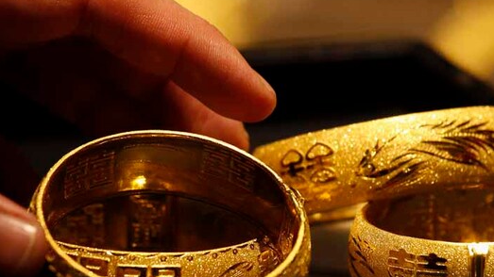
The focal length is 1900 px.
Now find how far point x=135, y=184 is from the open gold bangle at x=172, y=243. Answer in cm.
2.3
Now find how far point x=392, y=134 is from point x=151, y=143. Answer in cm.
6.5
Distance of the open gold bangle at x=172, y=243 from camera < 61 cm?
yes
